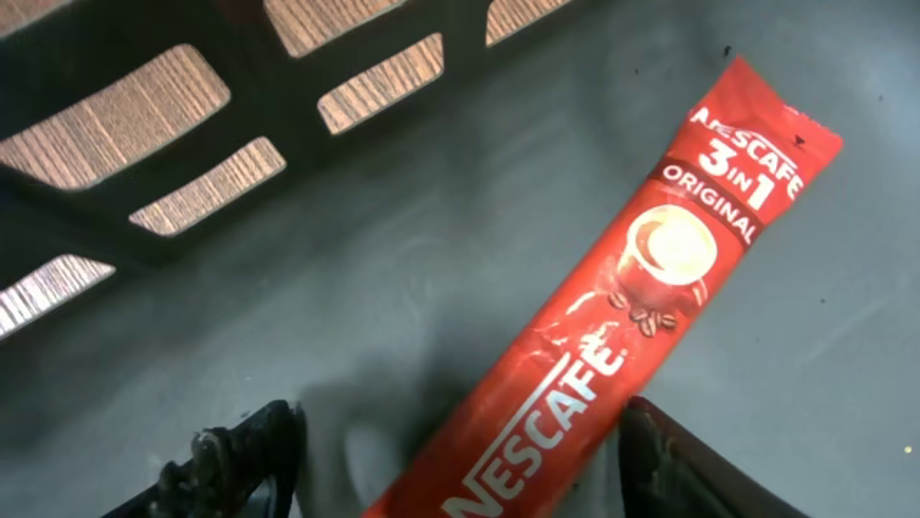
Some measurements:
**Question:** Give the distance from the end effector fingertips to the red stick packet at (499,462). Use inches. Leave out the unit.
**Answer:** 0.4

